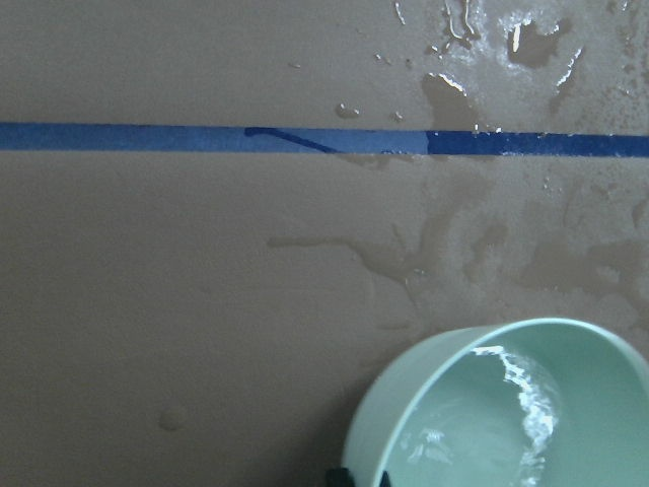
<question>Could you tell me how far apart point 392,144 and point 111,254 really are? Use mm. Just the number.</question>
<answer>116</answer>
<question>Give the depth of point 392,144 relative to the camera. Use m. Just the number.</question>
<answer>0.193</answer>
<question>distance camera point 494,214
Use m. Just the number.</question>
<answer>0.202</answer>
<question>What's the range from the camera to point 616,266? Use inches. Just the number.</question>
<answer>8.4</answer>
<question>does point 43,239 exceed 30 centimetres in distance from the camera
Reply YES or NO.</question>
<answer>NO.</answer>
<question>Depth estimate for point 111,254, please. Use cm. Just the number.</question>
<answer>17.0</answer>
